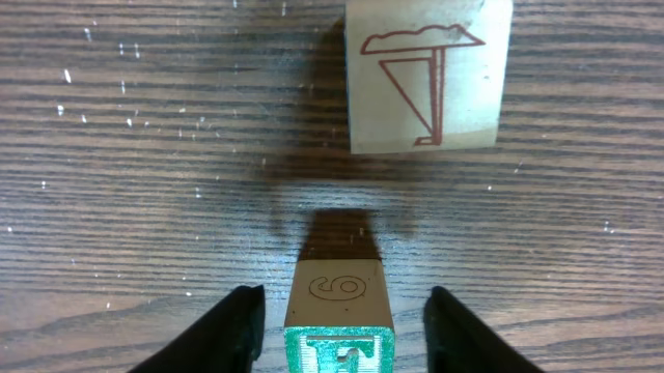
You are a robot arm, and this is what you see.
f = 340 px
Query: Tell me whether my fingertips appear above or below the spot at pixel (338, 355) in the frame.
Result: Above
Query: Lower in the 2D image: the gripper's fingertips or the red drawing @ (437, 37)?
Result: The gripper's fingertips
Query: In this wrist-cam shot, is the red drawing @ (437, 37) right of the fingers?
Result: Yes
